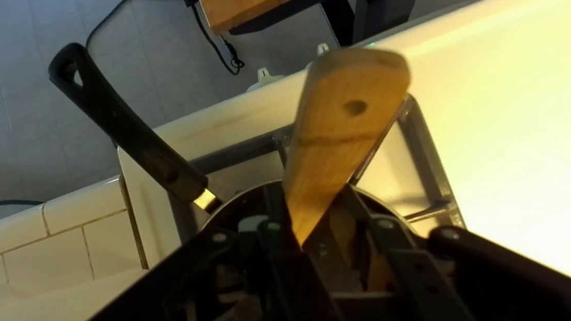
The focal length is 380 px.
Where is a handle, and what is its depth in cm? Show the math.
Pixel: (95, 96)
Edges: (57, 53), (199, 196)
Span in pixels = √((199 - 57)² + (196 - 53)²) = 202 px
Real span ≈ 15.2 cm
Distance from the camera = focal length · real span / span in pixels = 380 · 15.2 / 202 = 28.6 cm
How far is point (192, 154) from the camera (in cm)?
40.0
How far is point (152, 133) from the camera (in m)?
0.278
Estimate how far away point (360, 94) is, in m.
0.102
